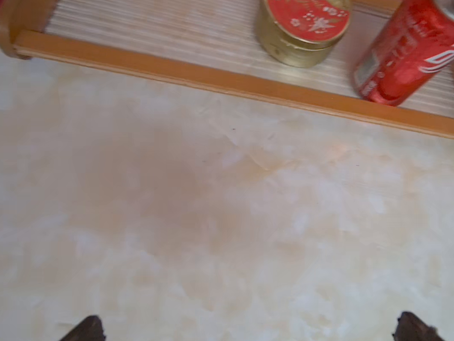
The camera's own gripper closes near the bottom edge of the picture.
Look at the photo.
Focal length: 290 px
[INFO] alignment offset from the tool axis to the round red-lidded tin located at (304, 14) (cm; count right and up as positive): 6.0, 8.4
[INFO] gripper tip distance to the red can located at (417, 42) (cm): 24.6
